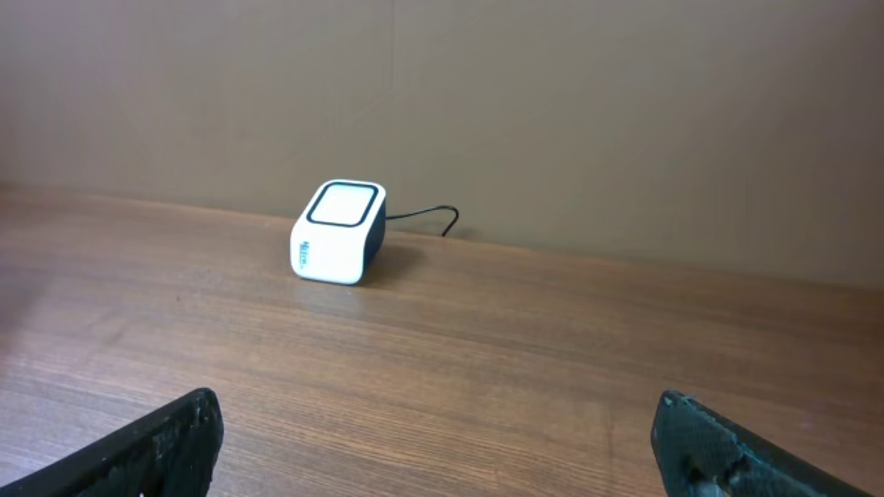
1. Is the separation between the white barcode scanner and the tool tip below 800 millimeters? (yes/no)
Yes.
